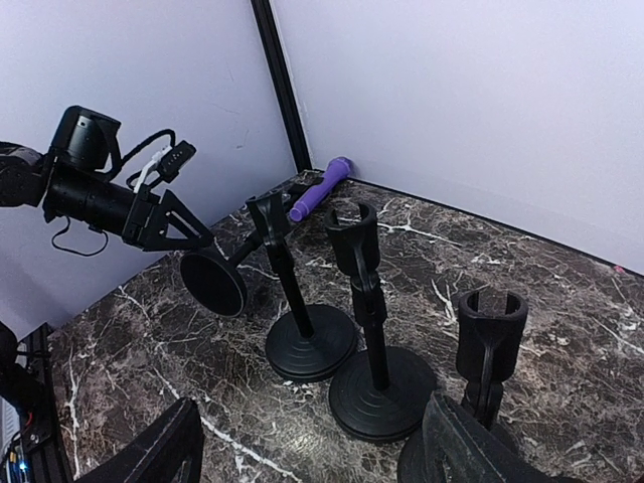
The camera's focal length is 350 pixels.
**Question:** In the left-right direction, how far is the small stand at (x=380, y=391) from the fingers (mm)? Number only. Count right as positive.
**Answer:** 66

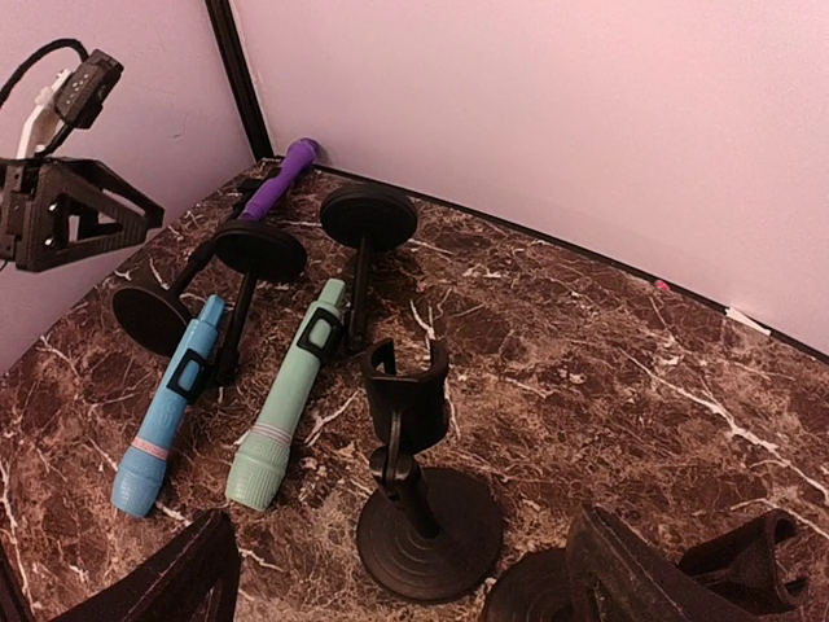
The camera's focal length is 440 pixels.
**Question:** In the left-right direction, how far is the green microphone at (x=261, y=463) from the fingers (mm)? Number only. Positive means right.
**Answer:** -114

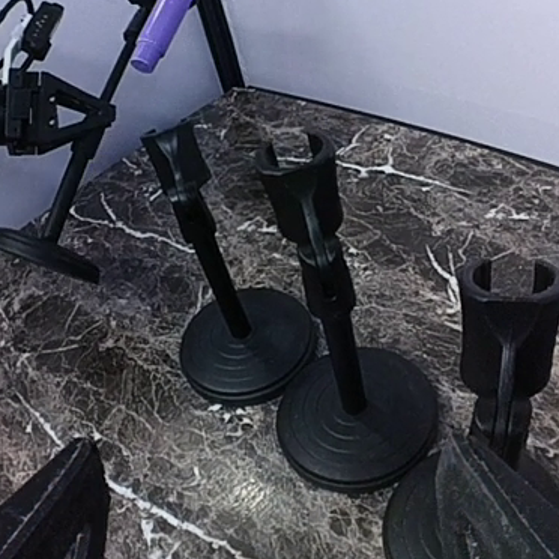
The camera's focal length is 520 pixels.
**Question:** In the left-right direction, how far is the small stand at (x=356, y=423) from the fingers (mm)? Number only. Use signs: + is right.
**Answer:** 55

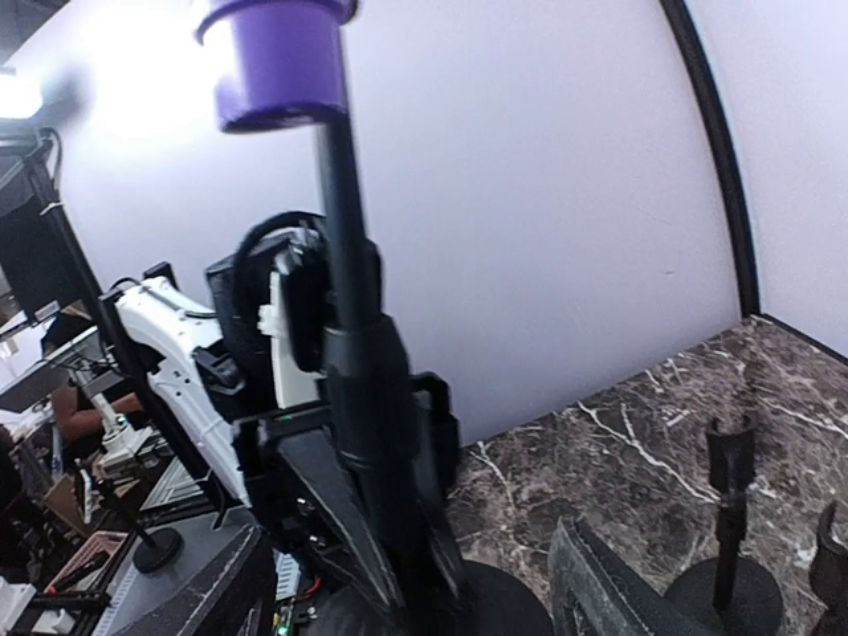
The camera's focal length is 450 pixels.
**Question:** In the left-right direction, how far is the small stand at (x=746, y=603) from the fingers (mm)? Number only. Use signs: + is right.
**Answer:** 274

